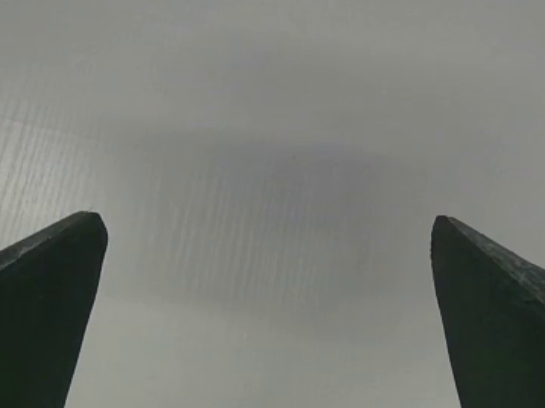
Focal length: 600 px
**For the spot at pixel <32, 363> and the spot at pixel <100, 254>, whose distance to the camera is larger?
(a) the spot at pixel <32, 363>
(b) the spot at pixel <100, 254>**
(b) the spot at pixel <100, 254>

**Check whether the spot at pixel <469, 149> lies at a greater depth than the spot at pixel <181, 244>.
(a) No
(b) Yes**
(b) Yes

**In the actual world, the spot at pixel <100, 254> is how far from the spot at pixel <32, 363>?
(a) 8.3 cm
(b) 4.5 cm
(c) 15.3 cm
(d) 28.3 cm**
(b) 4.5 cm

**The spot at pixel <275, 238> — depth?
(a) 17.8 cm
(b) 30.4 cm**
(b) 30.4 cm

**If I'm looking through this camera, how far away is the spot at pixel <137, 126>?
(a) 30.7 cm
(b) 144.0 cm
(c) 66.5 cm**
(a) 30.7 cm

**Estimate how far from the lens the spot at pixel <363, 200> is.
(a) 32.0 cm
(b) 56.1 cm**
(a) 32.0 cm

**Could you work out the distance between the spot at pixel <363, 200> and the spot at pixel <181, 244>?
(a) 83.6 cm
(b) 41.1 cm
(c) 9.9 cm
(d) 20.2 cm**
(c) 9.9 cm

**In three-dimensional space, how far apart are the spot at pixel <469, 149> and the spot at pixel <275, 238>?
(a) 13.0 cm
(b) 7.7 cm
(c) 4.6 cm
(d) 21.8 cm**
(a) 13.0 cm

